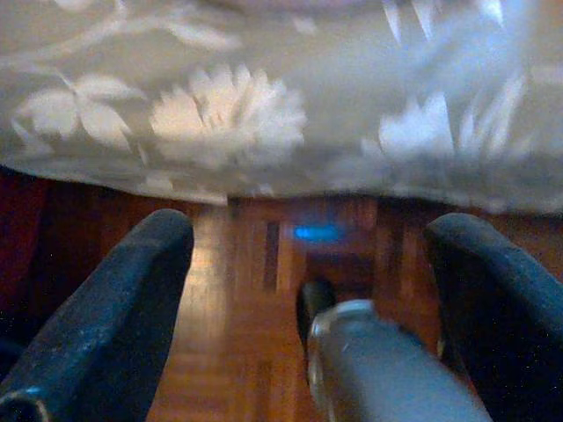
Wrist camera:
distance from camera to the wooden floor located at (238, 308) (millimeters): 657
the spot at pixel (274, 41) distance to camera (millimeters): 201
farther item, the spot at pixel (150, 70) vs the spot at pixel (413, 388): spot at pixel (150, 70)
lens-to-spot at pixel (206, 84) distance (millimeters): 217
estimated 3D distance, the spot at pixel (150, 70) to the spot at pixel (210, 143) (millimeters): 57
